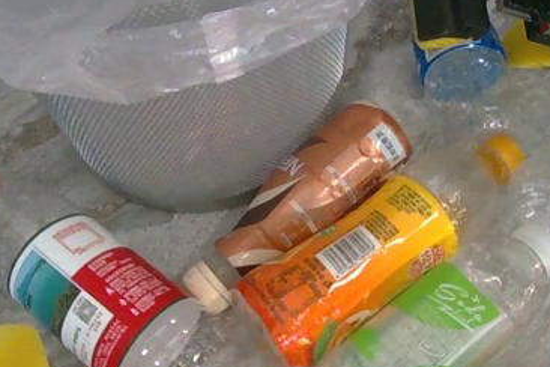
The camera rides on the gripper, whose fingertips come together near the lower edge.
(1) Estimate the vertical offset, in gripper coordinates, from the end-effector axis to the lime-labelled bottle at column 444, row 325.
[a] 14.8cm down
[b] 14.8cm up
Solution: [a]
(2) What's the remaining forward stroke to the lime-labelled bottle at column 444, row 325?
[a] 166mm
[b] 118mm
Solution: [a]
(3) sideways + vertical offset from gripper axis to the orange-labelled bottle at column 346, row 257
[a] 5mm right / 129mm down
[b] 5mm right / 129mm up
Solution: [a]
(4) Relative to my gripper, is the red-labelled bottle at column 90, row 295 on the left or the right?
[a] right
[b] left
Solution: [b]
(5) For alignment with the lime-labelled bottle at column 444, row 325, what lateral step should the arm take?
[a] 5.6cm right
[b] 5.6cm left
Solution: [a]
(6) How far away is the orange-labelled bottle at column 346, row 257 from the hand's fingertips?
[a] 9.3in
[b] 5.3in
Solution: [a]
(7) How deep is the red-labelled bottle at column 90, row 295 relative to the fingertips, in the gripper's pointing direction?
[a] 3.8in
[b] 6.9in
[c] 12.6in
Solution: [b]
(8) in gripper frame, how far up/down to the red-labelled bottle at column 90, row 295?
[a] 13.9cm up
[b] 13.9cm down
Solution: [b]
